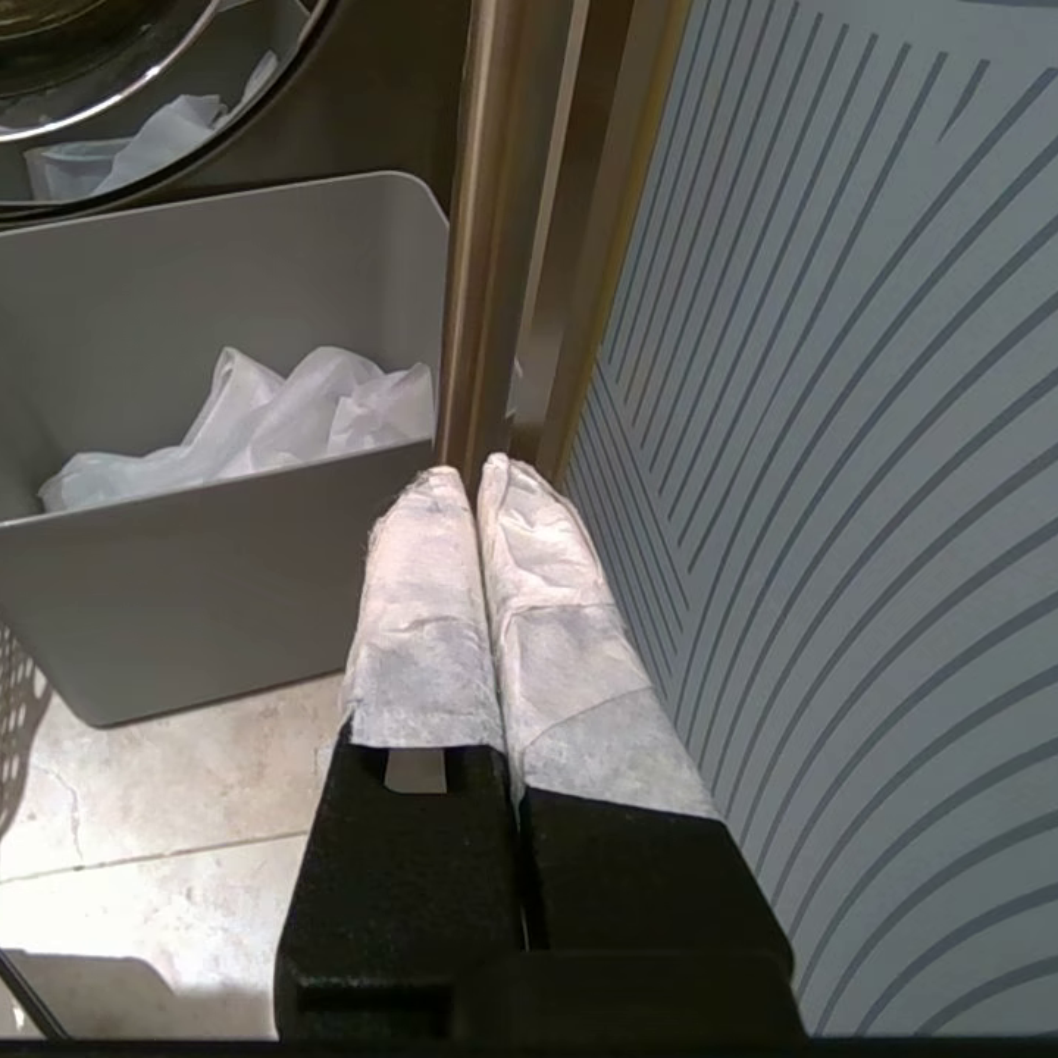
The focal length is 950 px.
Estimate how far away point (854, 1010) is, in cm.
25.6
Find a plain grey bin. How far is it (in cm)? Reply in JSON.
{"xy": [172, 597], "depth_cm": 62.0}
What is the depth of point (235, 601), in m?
0.649
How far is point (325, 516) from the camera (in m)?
0.590
